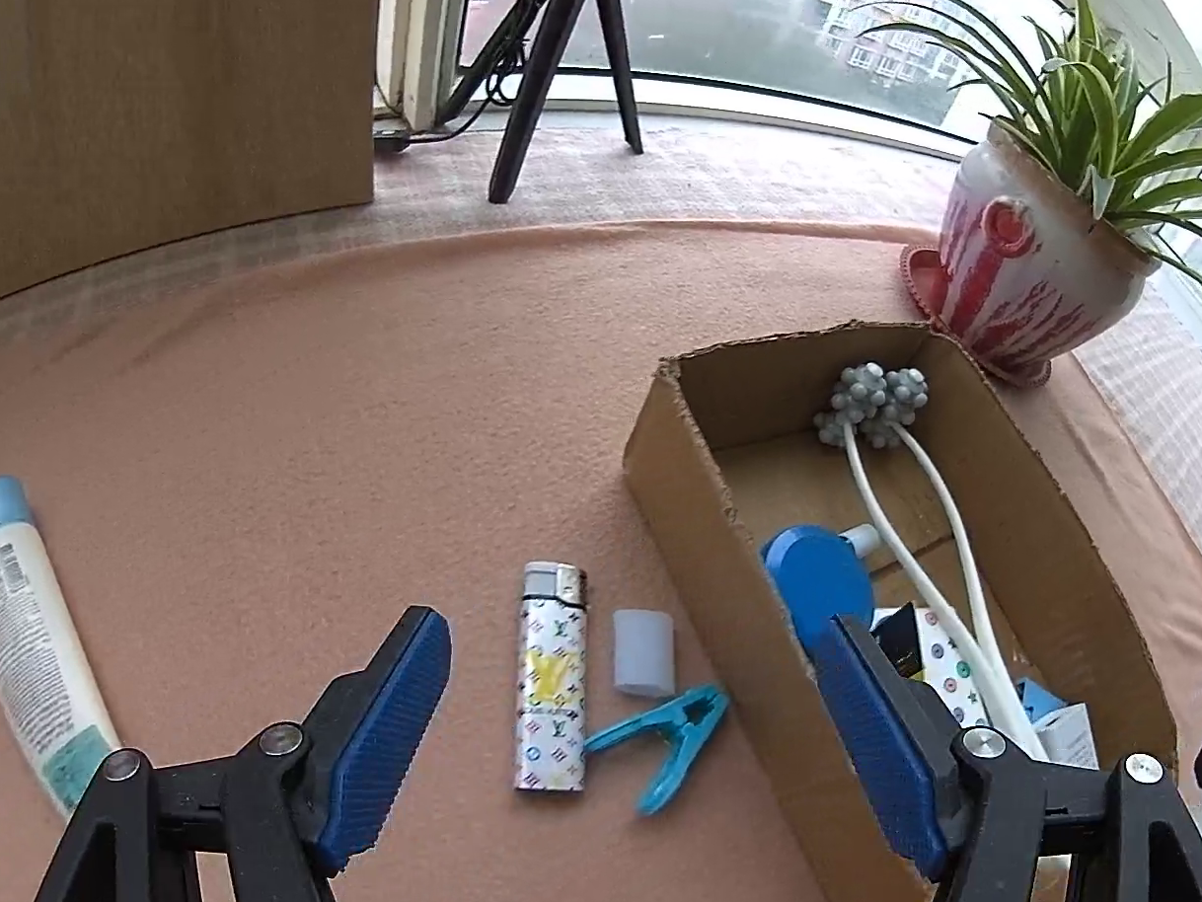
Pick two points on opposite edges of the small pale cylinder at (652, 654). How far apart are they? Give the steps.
True size ≈ 2.2 cm
Edge pixels: (613, 656), (675, 653)
Size in pixels = √((675 − 613)² + (656 − 653)²) = 62 px
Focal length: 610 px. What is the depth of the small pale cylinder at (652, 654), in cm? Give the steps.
Depth = focal length × true size / size in pixels = 610 × 2.2 / 62 = 21.6 cm
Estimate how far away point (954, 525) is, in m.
0.250
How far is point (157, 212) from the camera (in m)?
0.254
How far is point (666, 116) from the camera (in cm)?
49.9
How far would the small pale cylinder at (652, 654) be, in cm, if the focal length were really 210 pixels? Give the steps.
Depth = focal length × true size / size in pixels = 210 × 2.2 / 62 = 7.5 cm
